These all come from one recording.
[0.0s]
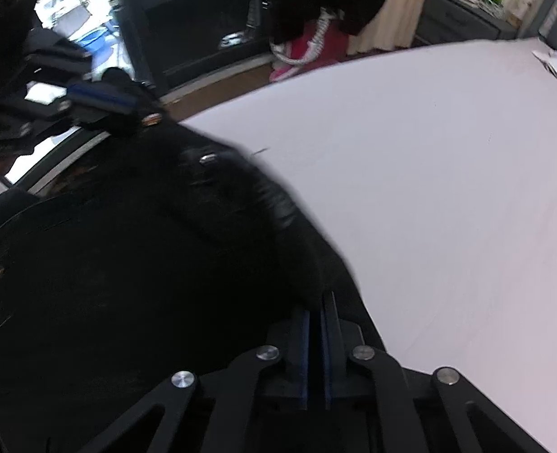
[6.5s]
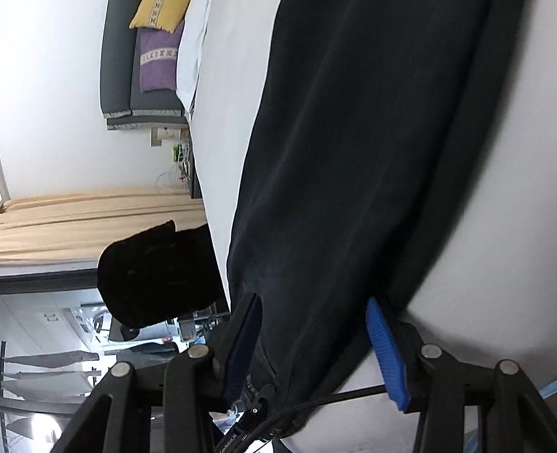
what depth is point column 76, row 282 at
About 1.674 m from the camera.
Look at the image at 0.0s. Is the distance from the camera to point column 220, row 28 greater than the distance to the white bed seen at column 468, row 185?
Yes
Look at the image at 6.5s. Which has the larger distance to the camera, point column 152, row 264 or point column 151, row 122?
It's point column 151, row 122.
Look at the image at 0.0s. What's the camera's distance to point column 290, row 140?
I'd estimate 0.280 m.
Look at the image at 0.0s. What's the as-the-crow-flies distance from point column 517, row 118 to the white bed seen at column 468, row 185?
approx 0.248 m
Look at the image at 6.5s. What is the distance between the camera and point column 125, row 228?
I'd estimate 1.831 m.
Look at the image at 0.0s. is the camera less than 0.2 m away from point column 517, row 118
No
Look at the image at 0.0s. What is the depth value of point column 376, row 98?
0.315 m.
